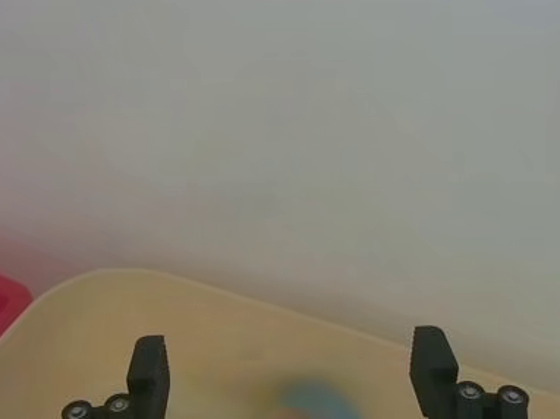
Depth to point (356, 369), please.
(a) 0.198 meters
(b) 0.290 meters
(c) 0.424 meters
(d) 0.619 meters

b

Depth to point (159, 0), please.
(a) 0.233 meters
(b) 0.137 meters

a

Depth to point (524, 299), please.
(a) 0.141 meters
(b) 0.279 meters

b

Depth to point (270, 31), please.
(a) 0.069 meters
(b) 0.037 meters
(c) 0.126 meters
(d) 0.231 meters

d

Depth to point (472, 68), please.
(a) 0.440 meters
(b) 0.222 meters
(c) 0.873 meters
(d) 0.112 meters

b

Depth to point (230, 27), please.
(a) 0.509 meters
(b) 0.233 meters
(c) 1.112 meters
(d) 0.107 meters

b

